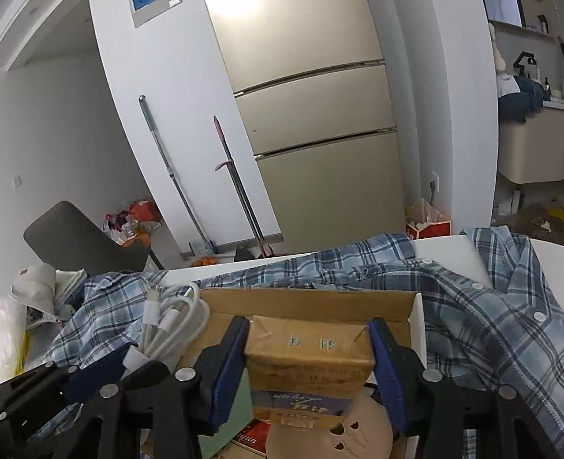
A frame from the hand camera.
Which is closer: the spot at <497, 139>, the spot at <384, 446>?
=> Looking at the spot at <497, 139> and the spot at <384, 446>, the camera sits closer to the spot at <384, 446>.
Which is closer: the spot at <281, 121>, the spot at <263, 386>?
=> Looking at the spot at <281, 121> and the spot at <263, 386>, the camera sits closer to the spot at <263, 386>.
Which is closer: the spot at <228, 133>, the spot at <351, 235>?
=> Looking at the spot at <228, 133> and the spot at <351, 235>, the camera sits closer to the spot at <351, 235>.
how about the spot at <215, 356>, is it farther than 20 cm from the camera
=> no
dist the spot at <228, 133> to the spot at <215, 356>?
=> The distance of the spot at <228, 133> from the spot at <215, 356> is about 151.5 cm.
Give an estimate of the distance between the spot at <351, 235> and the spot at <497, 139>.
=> The segment joining the spot at <351, 235> and the spot at <497, 139> has a length of 80.2 cm.
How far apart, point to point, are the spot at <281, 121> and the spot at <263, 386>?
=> Taking depth into account, the spot at <281, 121> and the spot at <263, 386> are 91.3 cm apart.
